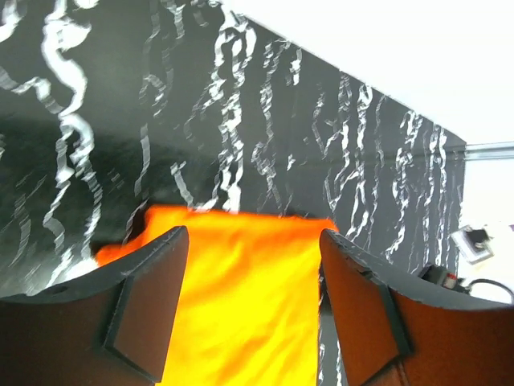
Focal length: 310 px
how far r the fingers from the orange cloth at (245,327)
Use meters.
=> around 0.163 m
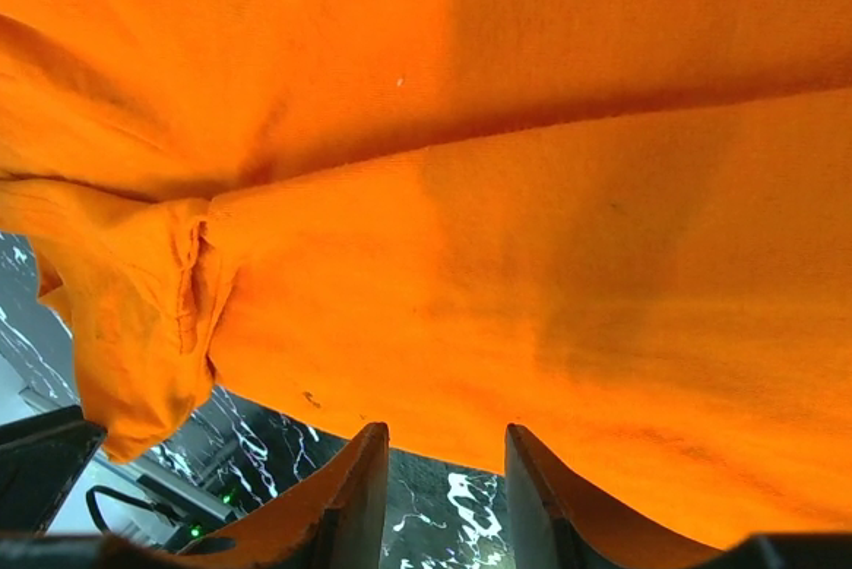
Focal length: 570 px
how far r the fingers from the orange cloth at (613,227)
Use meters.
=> around 0.066 m
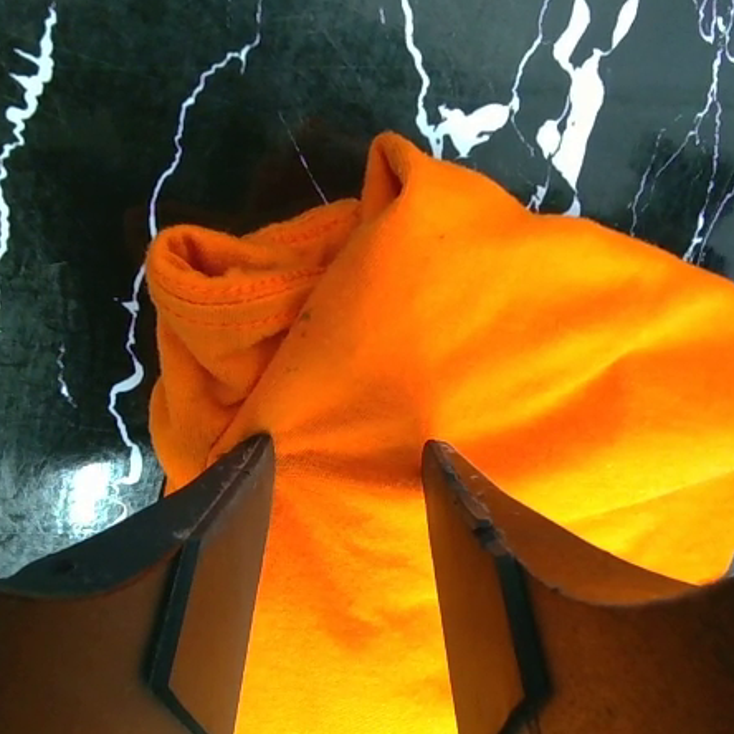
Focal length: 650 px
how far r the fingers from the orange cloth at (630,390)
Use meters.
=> around 0.077 m
